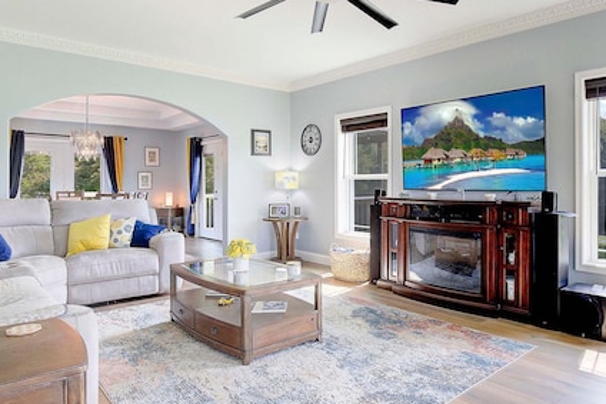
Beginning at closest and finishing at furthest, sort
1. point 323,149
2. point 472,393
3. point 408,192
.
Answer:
point 472,393 → point 408,192 → point 323,149

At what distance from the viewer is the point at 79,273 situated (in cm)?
417

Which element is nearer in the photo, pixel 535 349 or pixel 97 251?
pixel 535 349

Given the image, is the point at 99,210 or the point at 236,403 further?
the point at 99,210

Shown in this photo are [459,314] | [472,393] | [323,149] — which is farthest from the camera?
[323,149]

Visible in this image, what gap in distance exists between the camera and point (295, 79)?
20.8 feet

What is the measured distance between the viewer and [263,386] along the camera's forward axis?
99.5 inches

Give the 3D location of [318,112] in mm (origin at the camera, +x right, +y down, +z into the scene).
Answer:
(239, -1316, 6168)

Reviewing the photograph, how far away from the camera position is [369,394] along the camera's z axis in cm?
239

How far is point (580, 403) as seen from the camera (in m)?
2.17

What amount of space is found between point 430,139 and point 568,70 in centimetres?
148

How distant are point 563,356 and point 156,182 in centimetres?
900

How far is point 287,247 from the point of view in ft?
20.8

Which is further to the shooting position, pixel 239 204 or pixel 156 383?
pixel 239 204

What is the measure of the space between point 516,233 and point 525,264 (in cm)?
27

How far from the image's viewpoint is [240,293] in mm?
2823

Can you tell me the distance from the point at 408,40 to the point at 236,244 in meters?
2.88

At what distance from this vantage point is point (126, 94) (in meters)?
5.29

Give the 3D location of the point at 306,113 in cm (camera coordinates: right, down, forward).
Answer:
(8, -134, 638)

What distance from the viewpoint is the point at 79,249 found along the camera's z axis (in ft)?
14.8

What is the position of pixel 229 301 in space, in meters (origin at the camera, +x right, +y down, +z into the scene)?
(-0.56, 0.78, 3.45)

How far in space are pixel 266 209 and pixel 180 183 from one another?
4358 mm

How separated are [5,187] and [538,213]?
5183 mm
